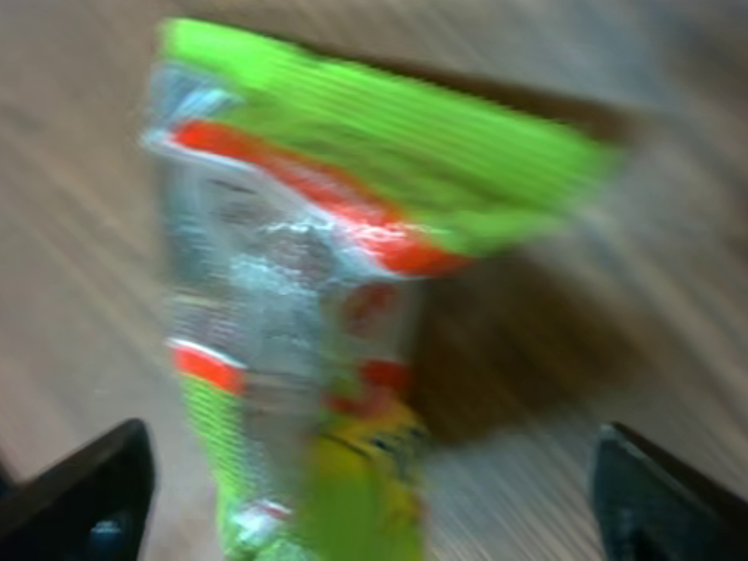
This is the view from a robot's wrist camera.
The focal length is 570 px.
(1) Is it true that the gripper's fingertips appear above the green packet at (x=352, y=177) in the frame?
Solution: no
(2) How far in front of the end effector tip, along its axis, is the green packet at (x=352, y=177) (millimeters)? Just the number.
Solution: 55
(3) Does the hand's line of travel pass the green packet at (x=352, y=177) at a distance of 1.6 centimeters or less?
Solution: no
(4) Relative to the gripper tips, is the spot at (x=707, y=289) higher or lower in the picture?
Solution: higher
